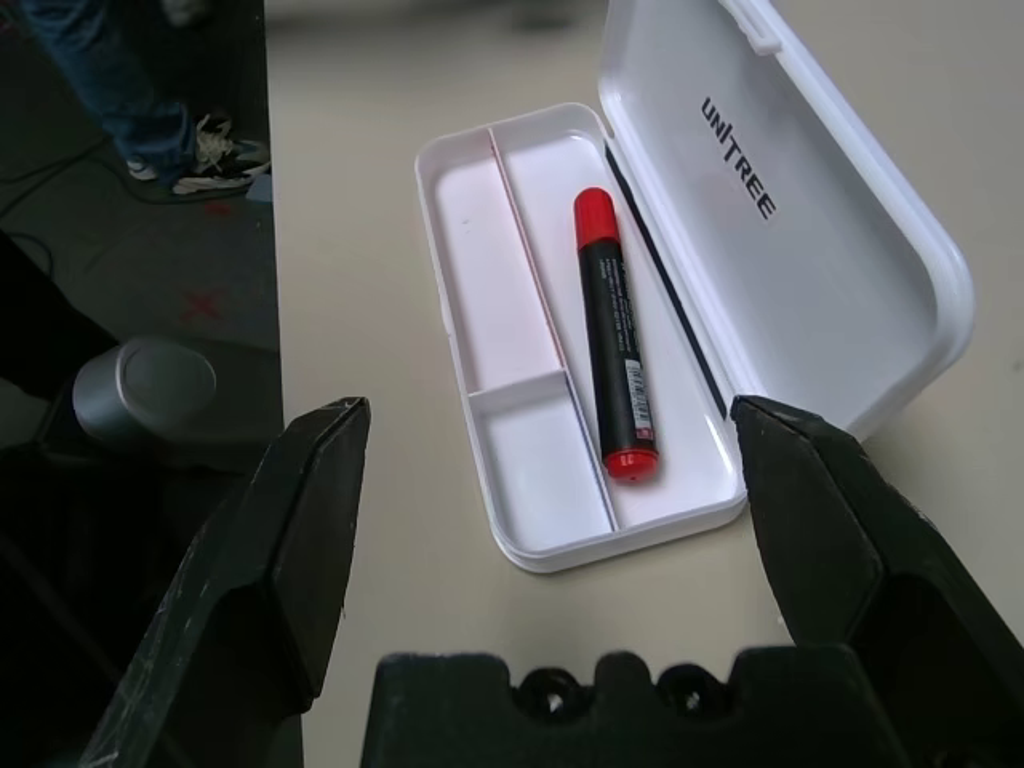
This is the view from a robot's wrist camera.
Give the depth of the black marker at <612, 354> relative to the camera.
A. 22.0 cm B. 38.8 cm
A.

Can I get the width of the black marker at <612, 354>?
1.7 cm

